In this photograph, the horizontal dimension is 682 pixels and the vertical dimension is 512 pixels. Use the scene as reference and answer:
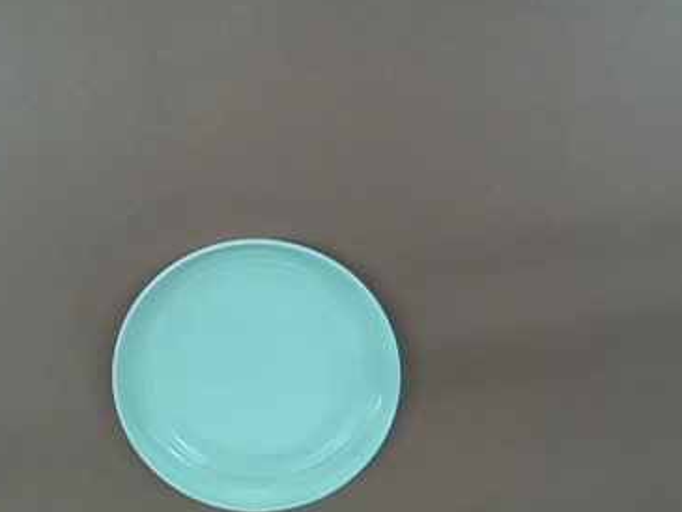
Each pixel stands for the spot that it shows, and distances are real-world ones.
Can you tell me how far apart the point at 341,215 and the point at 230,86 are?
0.113 meters

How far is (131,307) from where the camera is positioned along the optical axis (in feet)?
1.653

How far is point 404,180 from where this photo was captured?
50.1 centimetres

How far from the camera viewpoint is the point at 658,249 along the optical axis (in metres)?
0.521

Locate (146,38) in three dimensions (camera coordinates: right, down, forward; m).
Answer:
(-0.127, -0.141, 0.472)

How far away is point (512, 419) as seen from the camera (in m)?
0.538

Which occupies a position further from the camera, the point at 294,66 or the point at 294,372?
the point at 294,372

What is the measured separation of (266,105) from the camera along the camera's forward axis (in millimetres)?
485

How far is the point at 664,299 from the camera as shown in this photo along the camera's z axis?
52.8 cm

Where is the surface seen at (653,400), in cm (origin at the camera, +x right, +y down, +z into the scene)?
(23.2, 10.8, 54.2)

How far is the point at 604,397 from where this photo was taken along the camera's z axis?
0.539m

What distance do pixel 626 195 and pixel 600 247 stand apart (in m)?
0.040

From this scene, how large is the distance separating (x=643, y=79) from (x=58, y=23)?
38.9 cm

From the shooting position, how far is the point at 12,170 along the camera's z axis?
48.1cm

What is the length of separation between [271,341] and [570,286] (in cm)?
21.7

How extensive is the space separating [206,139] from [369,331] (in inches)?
6.78

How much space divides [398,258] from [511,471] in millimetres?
187

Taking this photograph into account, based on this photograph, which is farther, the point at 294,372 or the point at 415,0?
the point at 294,372

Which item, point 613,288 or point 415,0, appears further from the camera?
point 613,288

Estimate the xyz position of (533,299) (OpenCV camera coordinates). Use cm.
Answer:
(13.7, 3.2, 52.2)

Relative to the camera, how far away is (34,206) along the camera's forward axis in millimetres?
487
